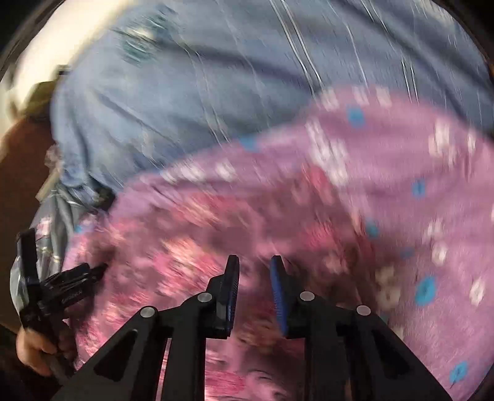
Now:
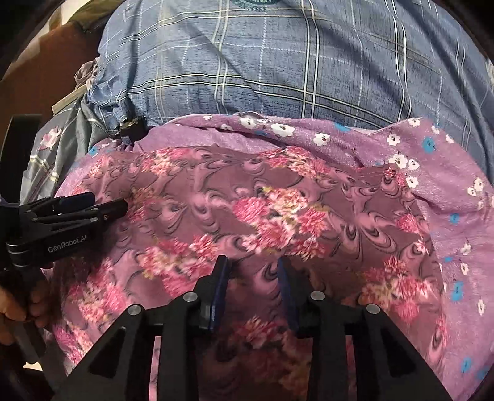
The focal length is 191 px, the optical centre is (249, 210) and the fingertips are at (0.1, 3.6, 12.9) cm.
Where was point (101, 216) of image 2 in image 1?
[90, 277]
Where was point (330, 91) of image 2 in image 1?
[232, 111]
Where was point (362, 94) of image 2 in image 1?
[264, 96]
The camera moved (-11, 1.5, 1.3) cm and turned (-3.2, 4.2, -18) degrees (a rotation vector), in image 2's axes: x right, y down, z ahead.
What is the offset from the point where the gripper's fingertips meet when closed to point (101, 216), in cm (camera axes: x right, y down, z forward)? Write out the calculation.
In image 1: (90, 277)
Lens distortion: too large to triangulate
Estimated depth ~ 13.5 cm
Right of the camera ~ -13.6 cm
Down from the camera ~ 0.6 cm
Offset = (right, down, depth) - fingertips = (-13.6, 0.6, 13.5) - (0.1, 3.6, 12.9) = (-13.7, -3.0, 0.6) cm
Would closing now pinch that exact spot? no
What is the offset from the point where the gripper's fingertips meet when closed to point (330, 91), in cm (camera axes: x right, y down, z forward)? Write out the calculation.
In image 1: (232, 111)
Lens distortion: too large to triangulate
Estimated depth ~ 21.4 cm
Right of the camera ~ 11.4 cm
Down from the camera ~ -16.8 cm
Offset = (right, down, depth) - fingertips = (11.4, -16.8, 21.4) - (0.1, 3.6, 12.9) = (11.3, -20.4, 8.5) cm
Would closing now pinch that exact spot? no
